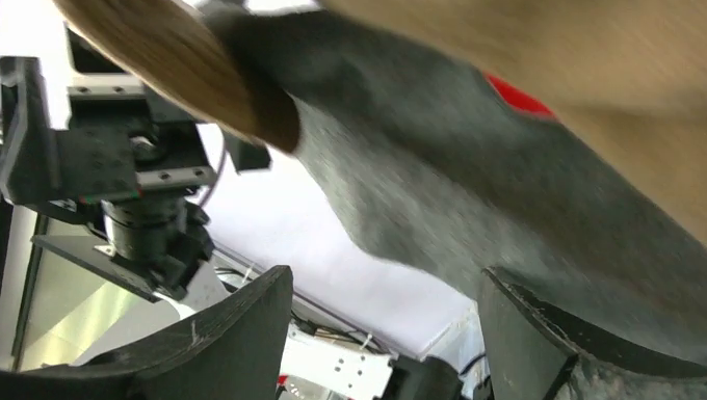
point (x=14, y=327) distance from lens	3862 mm
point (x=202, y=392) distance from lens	78 mm
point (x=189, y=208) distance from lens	414 mm
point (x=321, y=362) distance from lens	535 mm
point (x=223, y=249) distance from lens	864 mm
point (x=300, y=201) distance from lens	777 mm
